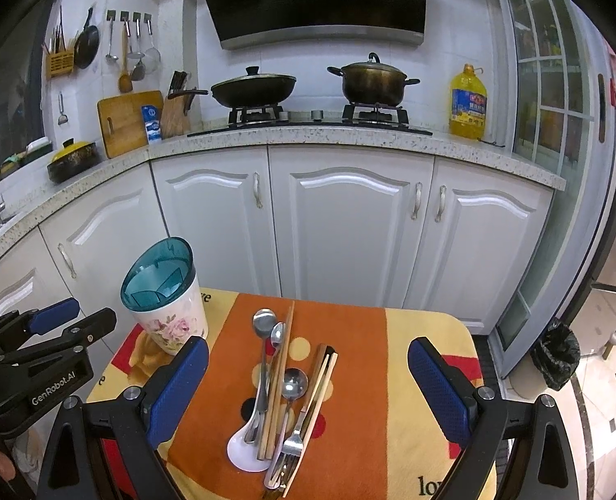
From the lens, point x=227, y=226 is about 81 centimeters away.
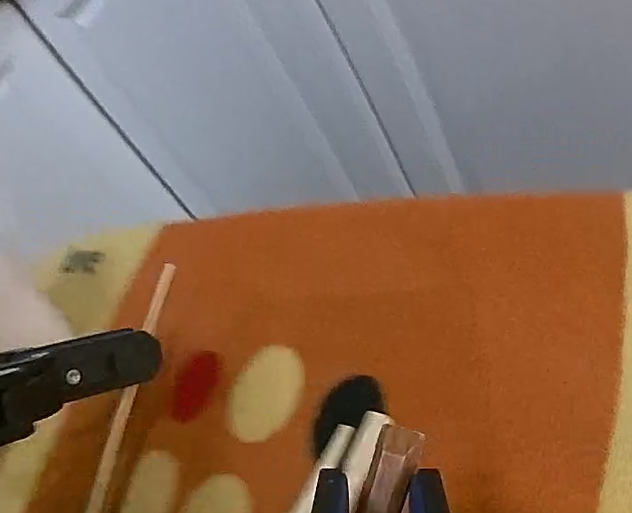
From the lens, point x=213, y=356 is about 24 centimeters away.
